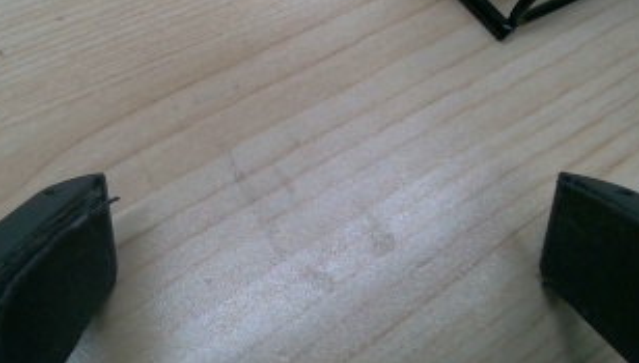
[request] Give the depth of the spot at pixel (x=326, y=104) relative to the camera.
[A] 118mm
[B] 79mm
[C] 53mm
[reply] [A] 118mm
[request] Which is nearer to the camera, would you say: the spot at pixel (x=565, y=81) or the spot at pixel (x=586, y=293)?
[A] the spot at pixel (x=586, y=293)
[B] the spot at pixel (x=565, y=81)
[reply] [A] the spot at pixel (x=586, y=293)
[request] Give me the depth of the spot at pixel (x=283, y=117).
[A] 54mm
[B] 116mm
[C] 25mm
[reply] [B] 116mm
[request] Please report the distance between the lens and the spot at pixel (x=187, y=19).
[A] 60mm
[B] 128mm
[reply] [B] 128mm
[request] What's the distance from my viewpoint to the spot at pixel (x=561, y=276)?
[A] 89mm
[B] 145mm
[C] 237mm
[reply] [A] 89mm
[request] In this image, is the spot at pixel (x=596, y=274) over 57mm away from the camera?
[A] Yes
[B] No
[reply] [A] Yes
